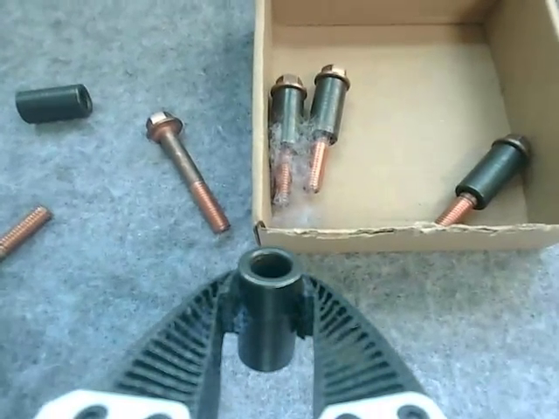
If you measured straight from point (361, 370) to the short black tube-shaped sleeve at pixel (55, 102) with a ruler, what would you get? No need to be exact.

9 inches

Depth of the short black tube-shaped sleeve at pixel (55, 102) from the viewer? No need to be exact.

9 inches

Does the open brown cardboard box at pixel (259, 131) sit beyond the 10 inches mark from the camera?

no

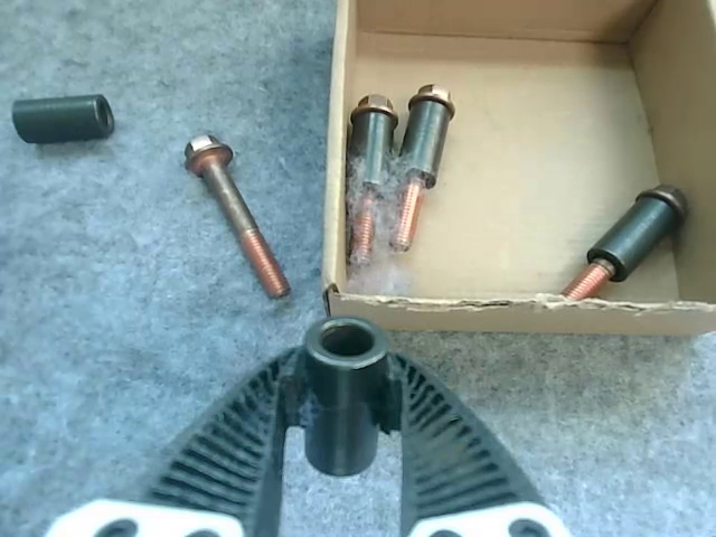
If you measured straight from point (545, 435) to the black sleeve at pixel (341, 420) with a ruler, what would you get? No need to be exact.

4 inches

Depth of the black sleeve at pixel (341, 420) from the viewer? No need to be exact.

5 inches

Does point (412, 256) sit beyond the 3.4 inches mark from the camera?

yes

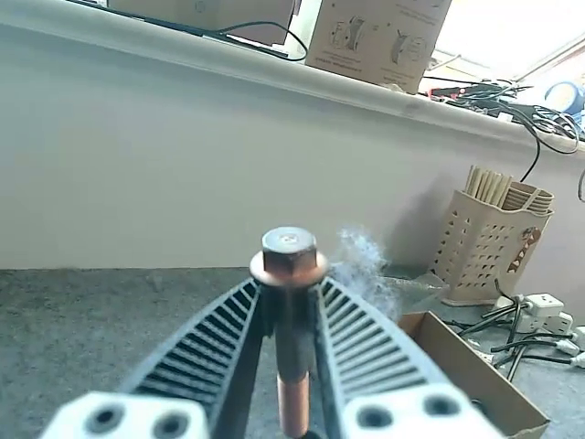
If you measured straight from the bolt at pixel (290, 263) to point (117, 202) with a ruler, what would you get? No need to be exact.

15 inches

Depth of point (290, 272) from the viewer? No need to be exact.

5 inches

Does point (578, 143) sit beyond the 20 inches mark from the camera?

yes

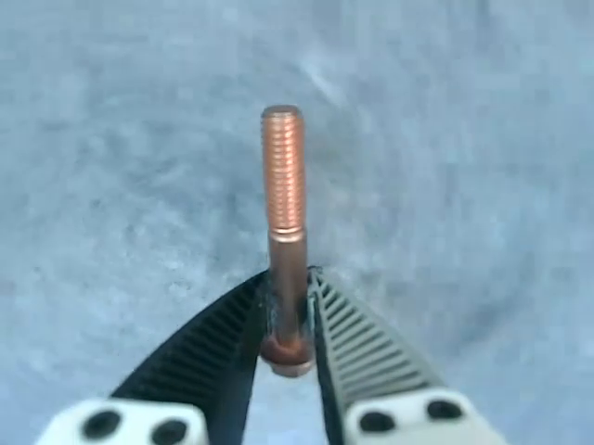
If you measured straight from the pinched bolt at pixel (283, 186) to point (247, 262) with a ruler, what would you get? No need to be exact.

2 inches

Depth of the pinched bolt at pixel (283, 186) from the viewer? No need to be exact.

4 inches

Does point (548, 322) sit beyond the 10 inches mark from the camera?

no

